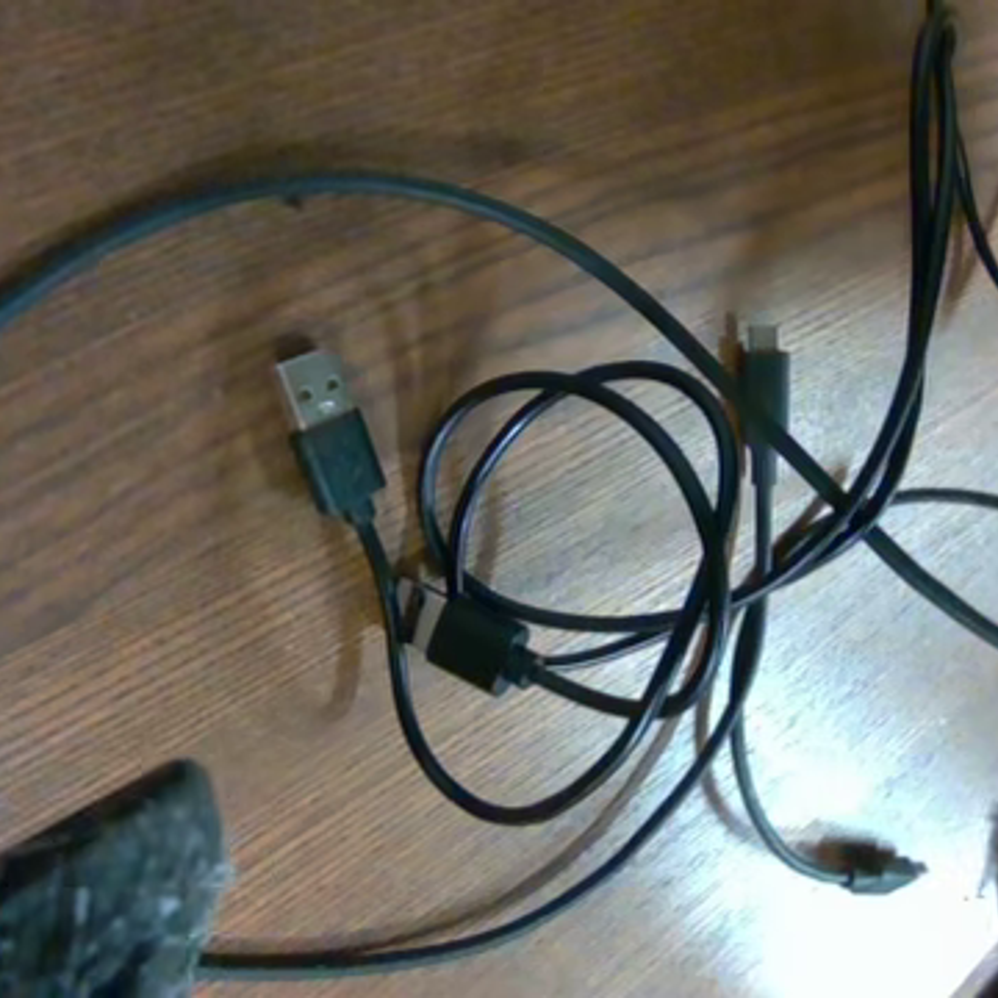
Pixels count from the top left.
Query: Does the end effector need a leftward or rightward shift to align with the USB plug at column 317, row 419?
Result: left
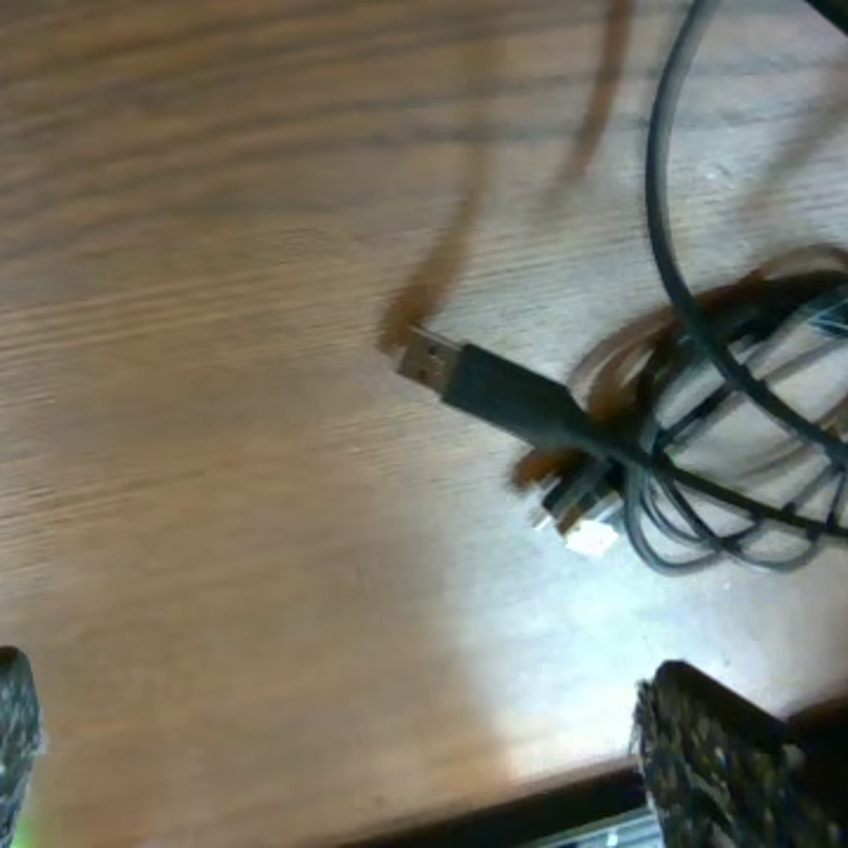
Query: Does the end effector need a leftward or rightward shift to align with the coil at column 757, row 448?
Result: right
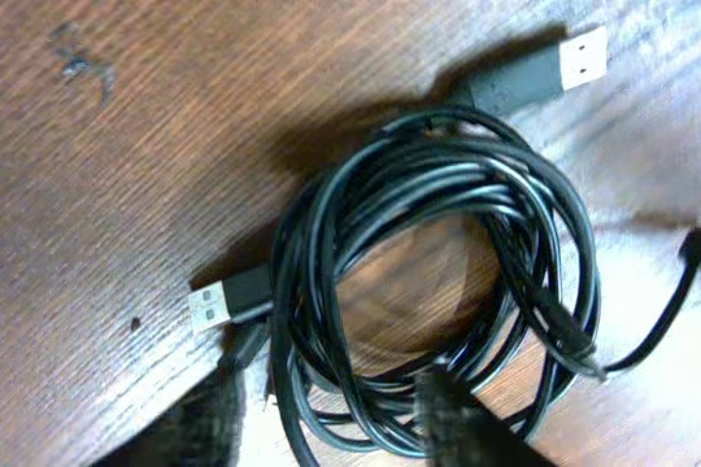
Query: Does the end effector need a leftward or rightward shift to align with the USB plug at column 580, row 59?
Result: right
